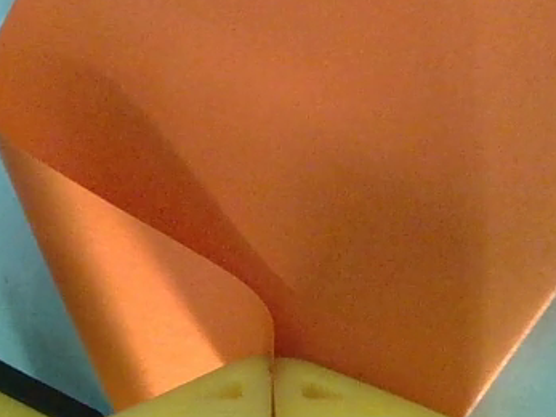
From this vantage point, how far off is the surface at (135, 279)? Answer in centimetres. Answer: It's 11.0 centimetres away.
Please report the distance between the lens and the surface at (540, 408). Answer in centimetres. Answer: Looks like 7.4 centimetres.
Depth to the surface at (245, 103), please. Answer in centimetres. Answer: It's roughly 8.8 centimetres from the lens.
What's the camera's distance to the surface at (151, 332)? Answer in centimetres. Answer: About 11.0 centimetres from the camera.
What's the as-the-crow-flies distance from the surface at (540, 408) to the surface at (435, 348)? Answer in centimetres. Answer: About 1.3 centimetres.
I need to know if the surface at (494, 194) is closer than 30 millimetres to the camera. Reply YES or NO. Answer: NO.
